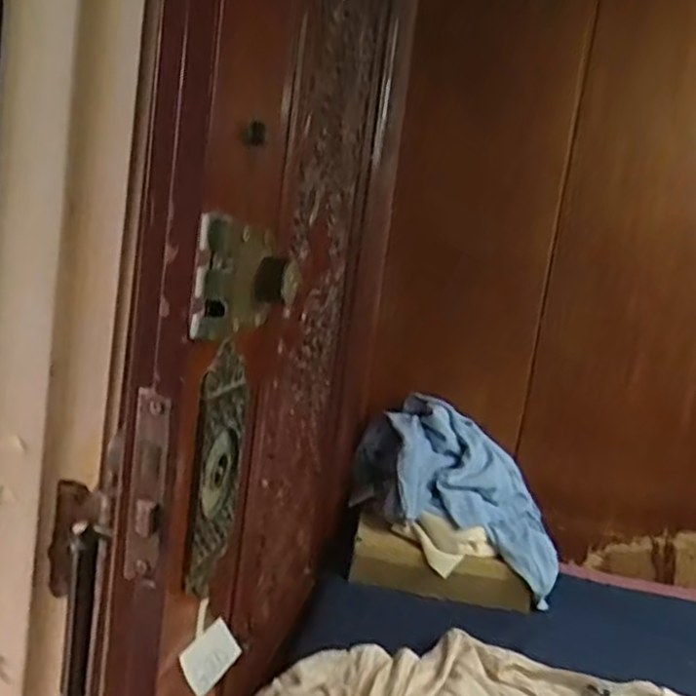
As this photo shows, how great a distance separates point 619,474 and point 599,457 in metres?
0.065

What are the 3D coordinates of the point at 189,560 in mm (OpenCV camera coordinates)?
(-111, 149, 487)

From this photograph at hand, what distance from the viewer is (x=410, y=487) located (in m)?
1.028

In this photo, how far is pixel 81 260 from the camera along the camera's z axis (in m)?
0.551

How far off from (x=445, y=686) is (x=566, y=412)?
63.6cm

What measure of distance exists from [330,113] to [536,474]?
0.921m

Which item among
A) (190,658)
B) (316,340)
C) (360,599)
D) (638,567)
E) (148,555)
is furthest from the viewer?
(638,567)

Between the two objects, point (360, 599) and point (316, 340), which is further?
point (360, 599)

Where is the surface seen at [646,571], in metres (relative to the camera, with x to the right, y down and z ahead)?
(0.510, 0.382, 1.184)

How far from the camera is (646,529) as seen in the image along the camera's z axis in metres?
1.422

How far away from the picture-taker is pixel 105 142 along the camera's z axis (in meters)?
0.545

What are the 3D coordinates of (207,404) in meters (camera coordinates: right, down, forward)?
(-0.096, 0.038, 0.471)

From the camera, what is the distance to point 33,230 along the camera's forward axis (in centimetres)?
54.5

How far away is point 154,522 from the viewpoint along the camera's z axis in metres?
0.458

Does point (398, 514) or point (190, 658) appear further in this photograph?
point (398, 514)

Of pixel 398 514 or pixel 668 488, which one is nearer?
pixel 398 514

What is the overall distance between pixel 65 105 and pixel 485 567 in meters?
0.801

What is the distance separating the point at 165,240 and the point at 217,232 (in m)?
0.046

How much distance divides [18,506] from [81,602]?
0.096 meters

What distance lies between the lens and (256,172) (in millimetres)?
505

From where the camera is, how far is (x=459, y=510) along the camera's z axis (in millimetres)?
1027

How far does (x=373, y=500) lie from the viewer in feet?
3.590

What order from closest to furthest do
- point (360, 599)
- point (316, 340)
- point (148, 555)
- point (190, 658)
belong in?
point (148, 555) < point (190, 658) < point (316, 340) < point (360, 599)
